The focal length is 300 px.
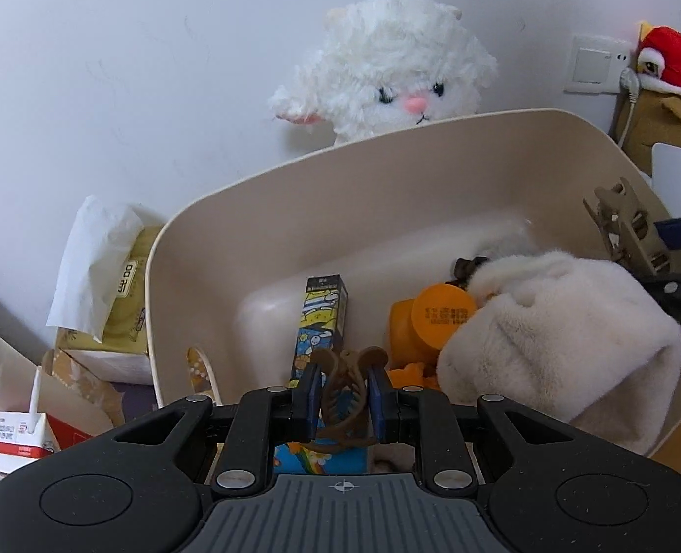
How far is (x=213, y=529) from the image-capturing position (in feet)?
0.118

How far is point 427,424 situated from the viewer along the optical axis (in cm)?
7.1

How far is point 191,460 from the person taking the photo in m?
0.062

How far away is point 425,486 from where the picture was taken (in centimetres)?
5.0

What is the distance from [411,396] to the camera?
0.293 ft

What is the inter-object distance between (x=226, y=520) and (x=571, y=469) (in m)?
0.073

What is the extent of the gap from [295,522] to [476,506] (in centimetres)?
3.4

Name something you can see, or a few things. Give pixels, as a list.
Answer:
- printed carton [322,327]
- beige plastic bin [297,199]
- orange bottle [435,322]

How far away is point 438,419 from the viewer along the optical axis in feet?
0.240

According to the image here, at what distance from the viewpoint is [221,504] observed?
1.68 inches

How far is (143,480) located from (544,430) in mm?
101

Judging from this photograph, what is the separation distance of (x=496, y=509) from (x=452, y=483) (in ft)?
0.039

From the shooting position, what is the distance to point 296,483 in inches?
2.03

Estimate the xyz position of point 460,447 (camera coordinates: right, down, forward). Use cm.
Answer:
(2.9, 4.1, 6.0)

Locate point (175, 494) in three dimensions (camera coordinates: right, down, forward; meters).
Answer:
(-0.033, 0.043, 0.042)
